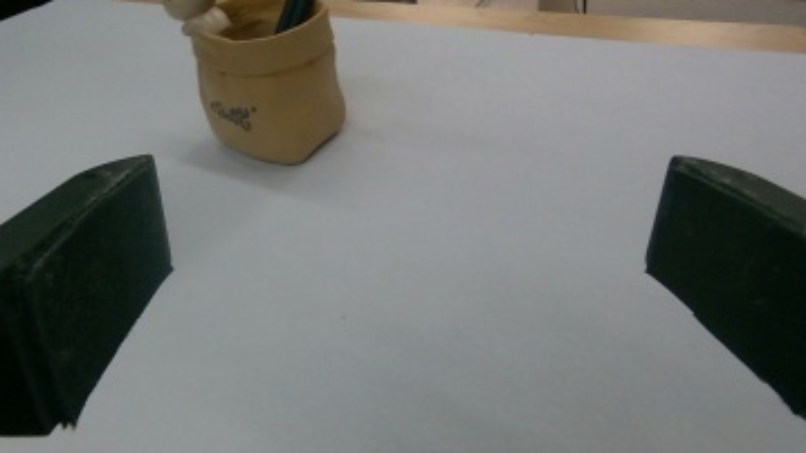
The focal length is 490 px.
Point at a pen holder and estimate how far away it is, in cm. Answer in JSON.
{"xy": [270, 93], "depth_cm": 25.1}
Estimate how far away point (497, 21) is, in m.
0.462
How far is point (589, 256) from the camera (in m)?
0.203
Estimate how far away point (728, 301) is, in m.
0.068
